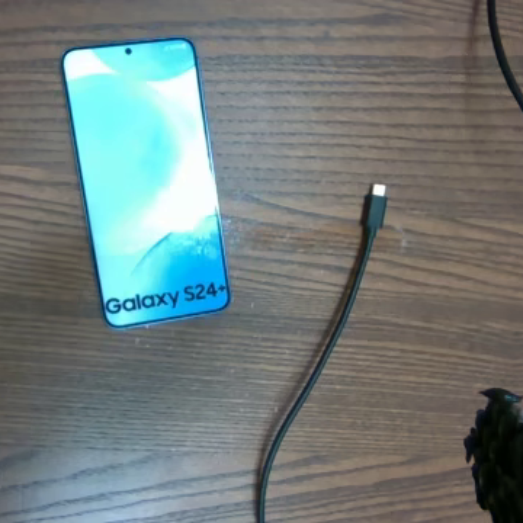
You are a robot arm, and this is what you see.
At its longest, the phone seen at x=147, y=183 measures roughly 6 inches.
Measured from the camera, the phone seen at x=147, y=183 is 10 inches away.
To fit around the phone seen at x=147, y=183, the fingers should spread 3 inches.
